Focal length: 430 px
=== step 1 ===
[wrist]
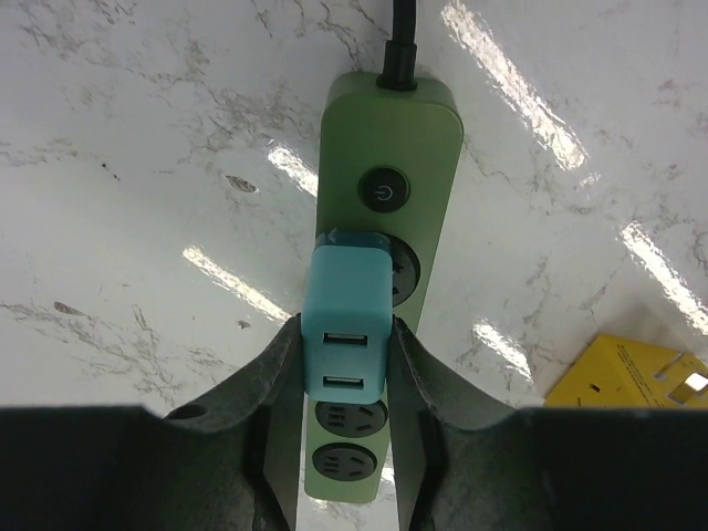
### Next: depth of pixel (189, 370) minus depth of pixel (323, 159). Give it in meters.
0.108

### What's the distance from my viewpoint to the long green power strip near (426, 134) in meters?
0.135

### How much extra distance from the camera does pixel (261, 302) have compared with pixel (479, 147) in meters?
0.052

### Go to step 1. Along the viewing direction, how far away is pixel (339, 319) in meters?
0.126

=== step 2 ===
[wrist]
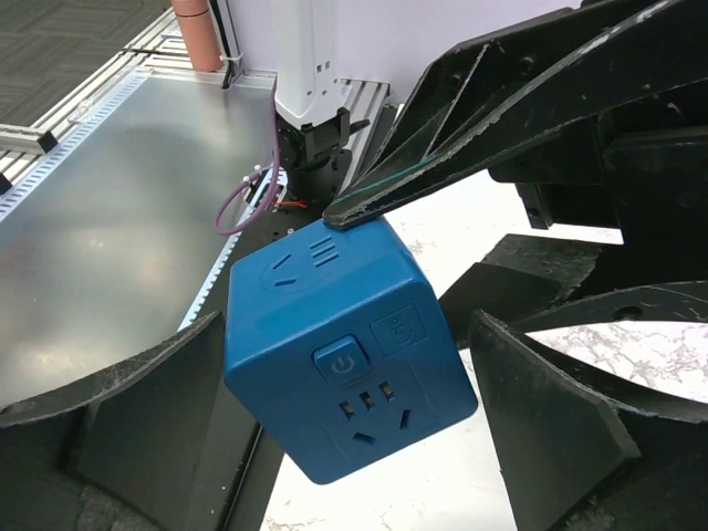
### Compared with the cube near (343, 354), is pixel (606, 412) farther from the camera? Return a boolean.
False

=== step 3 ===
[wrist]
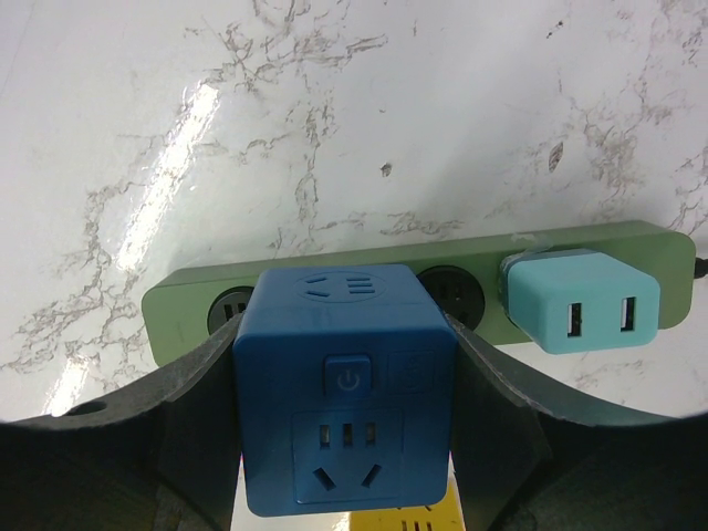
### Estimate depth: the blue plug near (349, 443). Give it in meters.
0.118

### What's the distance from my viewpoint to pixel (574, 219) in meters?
0.212

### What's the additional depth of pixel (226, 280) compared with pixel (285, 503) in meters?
0.074

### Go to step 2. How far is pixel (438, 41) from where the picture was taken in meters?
0.716

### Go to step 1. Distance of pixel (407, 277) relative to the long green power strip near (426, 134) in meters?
0.054

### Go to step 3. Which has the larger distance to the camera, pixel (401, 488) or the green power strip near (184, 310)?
green power strip near (184, 310)

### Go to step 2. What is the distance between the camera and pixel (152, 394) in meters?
0.096

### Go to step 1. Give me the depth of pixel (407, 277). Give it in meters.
0.165

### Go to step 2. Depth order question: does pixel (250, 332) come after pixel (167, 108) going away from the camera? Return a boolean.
False

